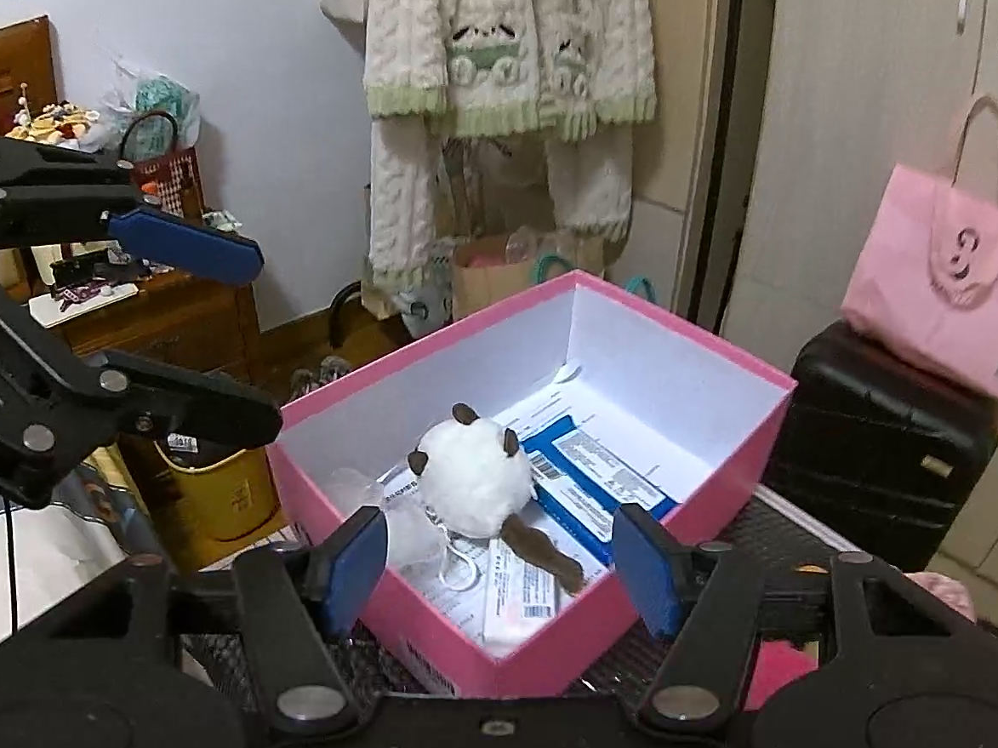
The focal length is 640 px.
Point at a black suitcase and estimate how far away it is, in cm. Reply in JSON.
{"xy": [881, 449], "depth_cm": 81.8}
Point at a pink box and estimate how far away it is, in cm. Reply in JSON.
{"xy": [678, 384], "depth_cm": 47.5}
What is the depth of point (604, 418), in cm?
52.7
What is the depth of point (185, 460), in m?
1.09
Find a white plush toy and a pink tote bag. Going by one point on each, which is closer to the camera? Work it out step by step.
White plush toy: pixel (470, 469), depth ≈ 39.3 cm
Pink tote bag: pixel (957, 281), depth ≈ 73.4 cm
Depths: 39.3 < 73.4
Closer: white plush toy
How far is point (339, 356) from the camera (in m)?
1.77
